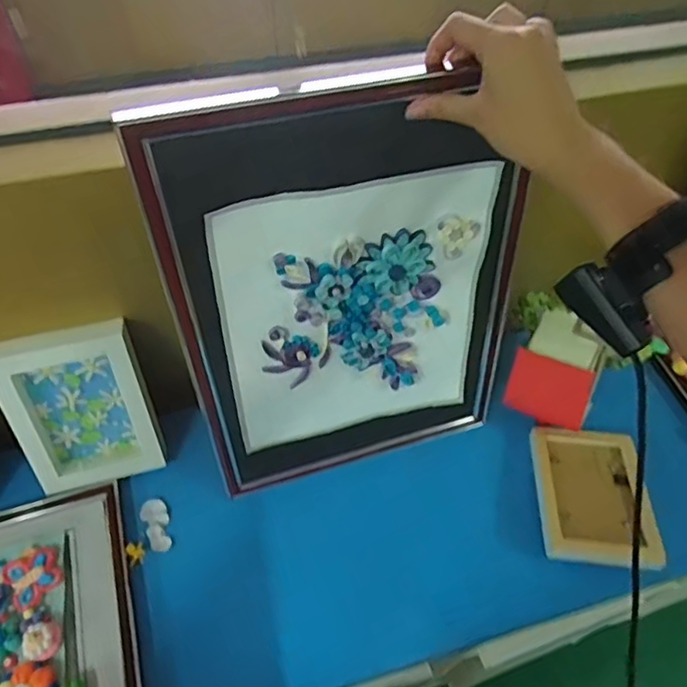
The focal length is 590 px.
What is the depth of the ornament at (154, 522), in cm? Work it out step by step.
Edges: (148, 499), (165, 552)
Actual size: about 6.0 cm
Size in pixels = sqrt((165 - 148)^2 + (552 - 499)^2) = 56 px
Distance = focal length * actual size / size in pixels = 590 * 6.0 / 56 = 63.2 cm
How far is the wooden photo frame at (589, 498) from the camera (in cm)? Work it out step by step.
Edges: (595, 431), (595, 564)
Actual size: about 14.7 cm
Size in pixels = 564 - 431 = 133 px
Distance = focal length * actual size / size in pixels = 590 * 14.7 / 133 = 65.2 cm
